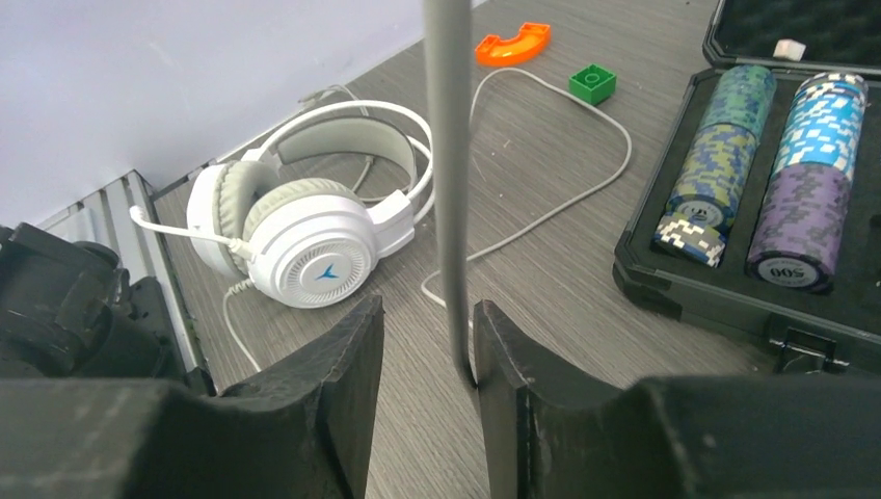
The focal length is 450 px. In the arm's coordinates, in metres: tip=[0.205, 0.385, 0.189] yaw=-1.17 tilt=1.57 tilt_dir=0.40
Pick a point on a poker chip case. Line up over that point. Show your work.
Poker chip case: at (818, 326)
Going straight down, the gripper lands at: (492, 456)
Offset right in the image: about 0.179 m
Offset up in the image: about 0.035 m
Image right, in the arm's axes = (cos(yaw), sin(yaw)) = (cos(-1.17), sin(-1.17)) = (0.390, -0.921)
Image up, in the arm's axes = (-sin(yaw), cos(yaw)) = (0.921, 0.390)
Move = offset right * image right + offset up * image up = 0.179 * (0.390, -0.921) + 0.035 * (0.921, 0.390) = (0.102, -0.151) m
New position = tip + move = (0.205, 0.385) + (0.102, -0.151) = (0.307, 0.234) m
Distance to move = sqrt(0.102^2 + (-0.151)^2) = 0.182 m
Lined up to begin with (within 0.02 m)? 0.182 >= 0.02, so no
